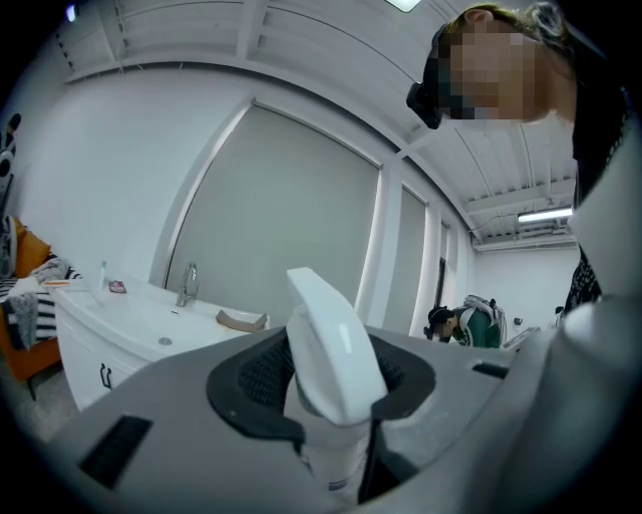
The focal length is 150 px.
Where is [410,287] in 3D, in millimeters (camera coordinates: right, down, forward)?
(1097, 385, 1674)

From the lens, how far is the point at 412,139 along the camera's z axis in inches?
50.12

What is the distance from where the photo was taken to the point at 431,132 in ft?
3.48

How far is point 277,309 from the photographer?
106.0 cm

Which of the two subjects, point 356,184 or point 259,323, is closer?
point 259,323

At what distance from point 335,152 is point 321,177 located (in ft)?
1.22

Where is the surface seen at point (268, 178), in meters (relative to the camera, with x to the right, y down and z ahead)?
(-0.407, -0.604, 1.062)

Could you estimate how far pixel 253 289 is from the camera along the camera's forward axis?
99.8 cm

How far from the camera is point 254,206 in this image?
1017 mm

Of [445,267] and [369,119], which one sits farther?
[445,267]

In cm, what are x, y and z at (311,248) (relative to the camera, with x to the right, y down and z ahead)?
(-7.5, -6.1, 118.8)

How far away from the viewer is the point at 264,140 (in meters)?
1.05

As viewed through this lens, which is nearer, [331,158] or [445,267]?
[331,158]

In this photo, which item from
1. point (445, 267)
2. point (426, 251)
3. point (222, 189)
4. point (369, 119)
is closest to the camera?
point (222, 189)

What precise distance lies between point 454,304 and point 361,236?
6.661 feet

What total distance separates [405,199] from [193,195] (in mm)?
2180

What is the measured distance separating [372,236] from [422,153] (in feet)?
4.25

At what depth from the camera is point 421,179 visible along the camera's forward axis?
1.66 metres

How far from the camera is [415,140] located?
123.4 cm

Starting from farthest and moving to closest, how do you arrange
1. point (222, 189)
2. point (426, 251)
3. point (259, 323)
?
1. point (426, 251)
2. point (222, 189)
3. point (259, 323)

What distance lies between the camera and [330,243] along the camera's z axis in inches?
49.49

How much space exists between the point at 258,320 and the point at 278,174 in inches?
42.11

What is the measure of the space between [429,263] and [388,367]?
7.033 feet
